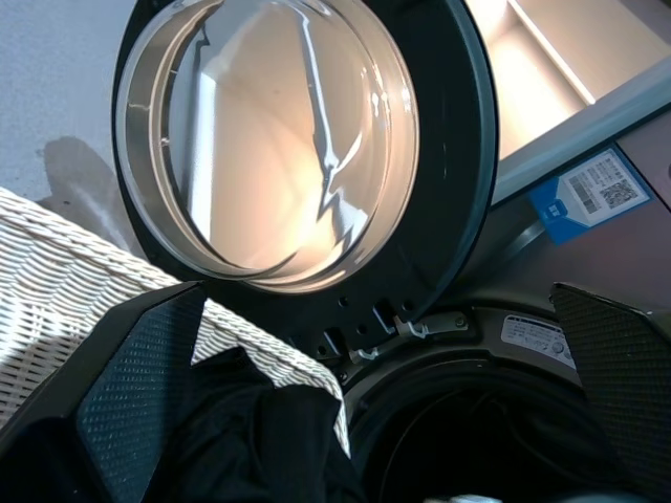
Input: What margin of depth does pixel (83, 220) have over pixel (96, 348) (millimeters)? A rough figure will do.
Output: Approximately 593 mm
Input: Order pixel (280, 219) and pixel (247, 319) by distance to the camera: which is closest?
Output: Pixel (280, 219)
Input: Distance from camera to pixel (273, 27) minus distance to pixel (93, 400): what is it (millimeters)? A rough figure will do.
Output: Approximately 271 mm
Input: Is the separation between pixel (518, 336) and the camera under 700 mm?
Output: Yes
